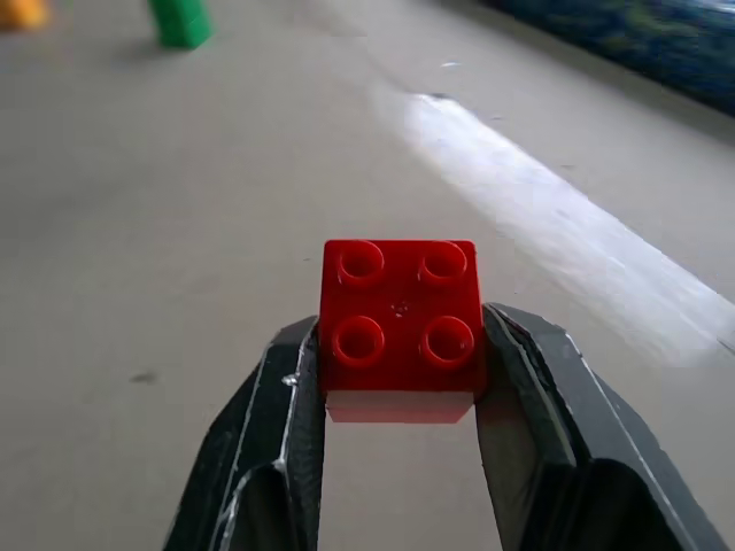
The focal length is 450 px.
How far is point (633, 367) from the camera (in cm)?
15.8
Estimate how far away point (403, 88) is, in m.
0.289
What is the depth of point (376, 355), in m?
0.082
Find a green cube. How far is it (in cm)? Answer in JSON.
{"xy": [180, 22], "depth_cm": 32.0}
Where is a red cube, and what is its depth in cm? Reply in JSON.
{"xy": [402, 327], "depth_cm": 8.6}
